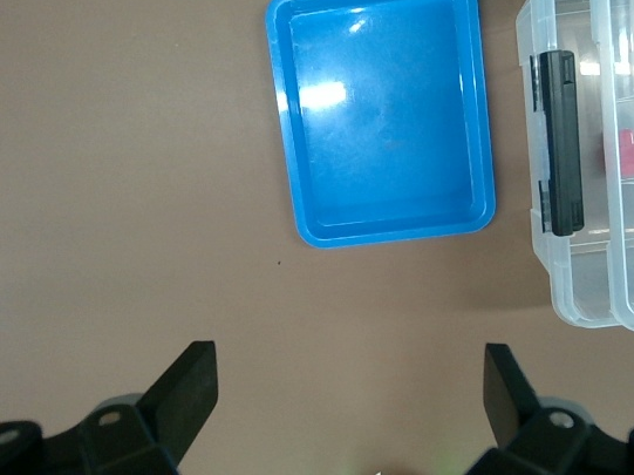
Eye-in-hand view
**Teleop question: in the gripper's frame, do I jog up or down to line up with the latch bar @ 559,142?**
up

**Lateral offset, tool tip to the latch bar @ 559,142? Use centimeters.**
right 18.4 cm

